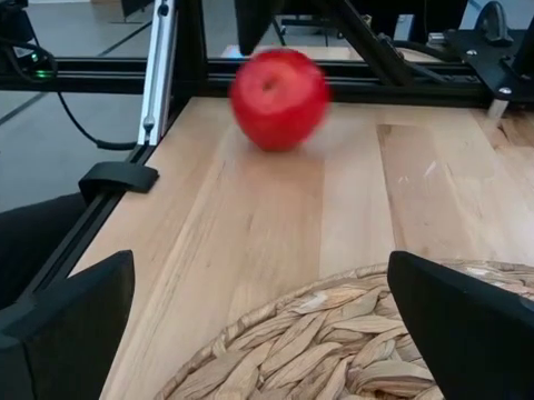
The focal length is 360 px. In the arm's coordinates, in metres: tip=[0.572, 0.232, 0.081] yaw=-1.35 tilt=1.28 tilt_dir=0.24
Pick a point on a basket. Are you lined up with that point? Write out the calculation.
Basket: at (320, 346)
Spot straight below the gripper: (270, 381)
Offset right in the image ≈ 0.025 m
Offset up in the image ≈ 0.015 m
Image right, in the arm's axes = (cos(yaw), sin(yaw)) = (cos(-1.35), sin(-1.35)) = (0.219, -0.976)
Image up, in the arm's axes = (-sin(yaw), cos(yaw)) = (0.976, 0.219)
Move = offset right × image right + offset up × image up = 0.025 × (0.219, -0.976) + 0.015 × (0.976, 0.219) = (0.020, -0.021) m
Goal = tip + move = (0.572, 0.232) + (0.020, -0.021) = (0.592, 0.211) m
Distance to move = √(0.020² + (-0.021)²) = 0.029 m
Lined up (within 0.02 m)? 0.029 ≥ 0.02, so no
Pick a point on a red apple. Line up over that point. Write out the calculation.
Red apple: at (278, 93)
Spot straight below the gripper: (270, 381)
Offset right in the image ≈ 0.022 m
Offset up in the image ≈ 0.192 m
Image right, in the arm's axes = (cos(yaw), sin(yaw)) = (cos(-1.35), sin(-1.35)) = (0.219, -0.976)
Image up, in the arm's axes = (-sin(yaw), cos(yaw)) = (0.976, 0.219)
Move = offset right × image right + offset up × image up = 0.022 × (0.219, -0.976) + 0.192 × (0.976, 0.219) = (0.192, 0.021) m
Goal = tip + move = (0.572, 0.232) + (0.192, 0.021) = (0.764, 0.253) m
Distance to move = √(0.192² + 0.021²) = 0.193 m
Lined up before moving (within 0.02 m)? 0.193 ≥ 0.02, so no
